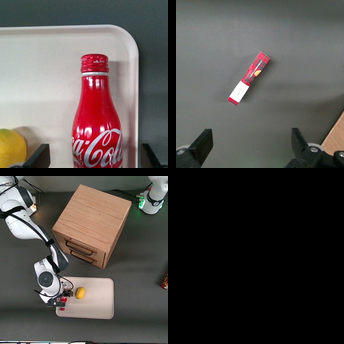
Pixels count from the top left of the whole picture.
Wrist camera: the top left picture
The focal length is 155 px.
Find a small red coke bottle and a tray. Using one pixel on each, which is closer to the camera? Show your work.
Small red coke bottle: pixel (96, 133), depth ≈ 13.9 cm
Tray: pixel (33, 77), depth ≈ 19.3 cm
Depths: 13.9 < 19.3
Closer: small red coke bottle
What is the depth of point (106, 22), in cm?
18.7
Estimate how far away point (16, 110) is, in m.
0.196
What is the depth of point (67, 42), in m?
0.190
